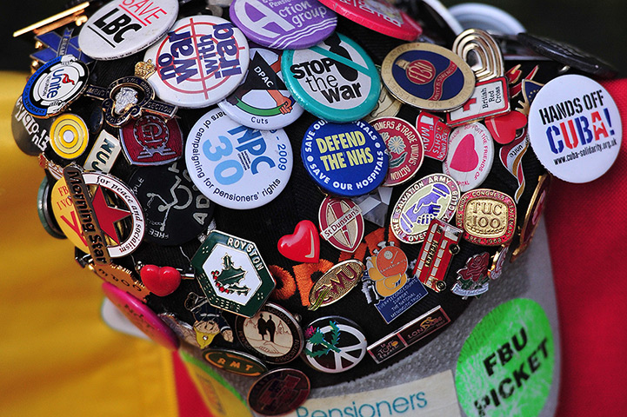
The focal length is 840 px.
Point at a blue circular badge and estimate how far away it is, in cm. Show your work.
Location: (332, 79)
Opposite edges: (282, 59), (378, 97)
Size in the image = √((378 − 282)² + (97 − 59)²) = 103 px
Actual size ≈ 4.1 cm
Distance from the camera = focal length × actual size ÷ size in the image = 840 × 4.1 ÷ 103 = 33.4 cm
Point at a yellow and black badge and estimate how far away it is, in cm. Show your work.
Location: (428, 76)
Opposite edges: (382, 64), (473, 89)
Size in the image = √((473 − 382)² + (89 − 64)²) = 94 px
Actual size ≈ 3.9 cm
Distance from the camera = focal length × actual size ÷ size in the image = 840 × 3.9 ÷ 94 = 34.9 cm
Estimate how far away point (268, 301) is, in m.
0.33
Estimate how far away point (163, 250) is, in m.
0.33
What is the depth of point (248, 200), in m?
0.32
